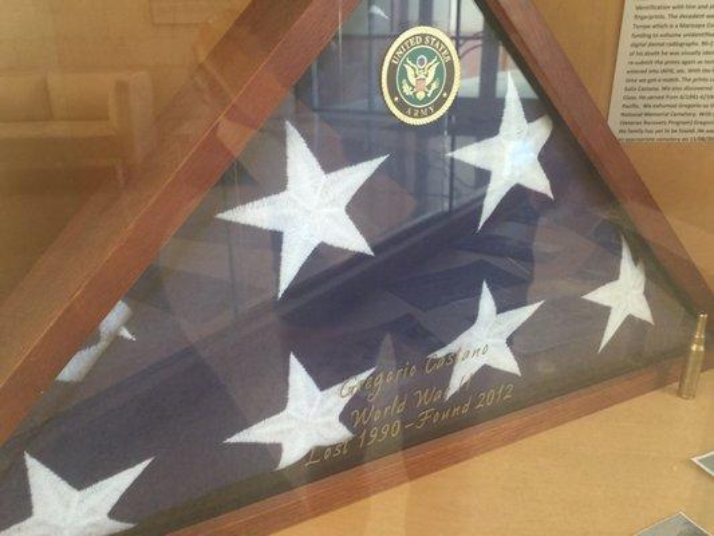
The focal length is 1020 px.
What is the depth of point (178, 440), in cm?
53.2
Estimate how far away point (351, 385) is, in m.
0.571
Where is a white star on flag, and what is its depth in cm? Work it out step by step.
Pixel: (308, 208)
Opposite edges: (277, 295), (387, 156)
Size in pixels = sqrt((387 - 277)^2 + (295 - 156)^2) = 177 px
Physical size: about 9.2 cm
Distance = focal length * physical size / size in pixels = 1020 * 9.2 / 177 = 53.0 cm
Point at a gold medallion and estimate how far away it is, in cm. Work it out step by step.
Pixel: (421, 75)
Opposite edges: (413, 123), (429, 27)
Size in pixels = sqrt((429 - 413)^2 + (123 - 27)^2) = 97 px
Physical size: about 5.1 cm
Distance = focal length * physical size / size in pixels = 1020 * 5.1 / 97 = 53.6 cm
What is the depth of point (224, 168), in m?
0.493
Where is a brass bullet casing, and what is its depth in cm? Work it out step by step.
Pixel: (694, 362)
Opposite edges: (686, 398), (703, 315)
Size in pixels = sqrt((703 - 686)^2 + (398 - 315)^2) = 85 px
Physical size: about 5.6 cm
Distance = focal length * physical size / size in pixels = 1020 * 5.6 / 85 = 67.2 cm
